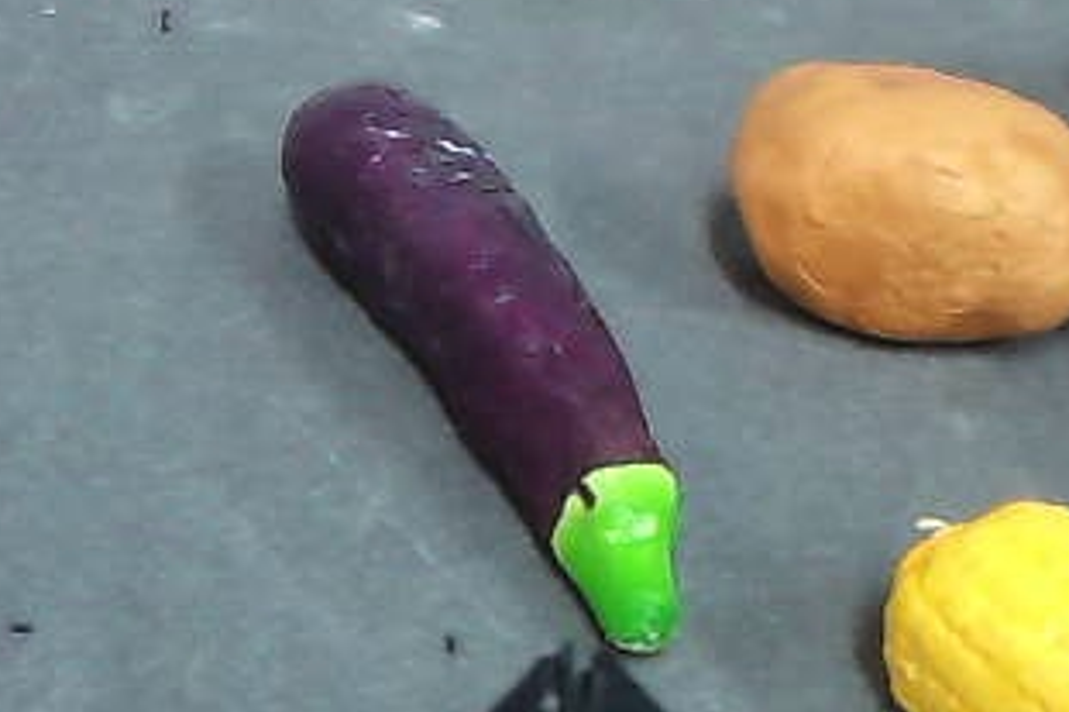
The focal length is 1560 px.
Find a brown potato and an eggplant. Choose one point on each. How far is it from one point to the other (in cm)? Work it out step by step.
Brown potato: pixel (919, 204), depth ≈ 33.8 cm
Eggplant: pixel (417, 221), depth ≈ 32.0 cm
Gap across the image ≈ 10.7 cm
Depth gap = 33.8 - 32.0 = 1.8 cm
Straight-line distance = sqrt(gap across the image^2 + depth gap^2) = sqrt(10.7^2 + 1.8^2) = 10.9 cm
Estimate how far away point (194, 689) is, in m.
0.258
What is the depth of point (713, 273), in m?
0.383
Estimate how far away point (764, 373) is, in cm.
35.1
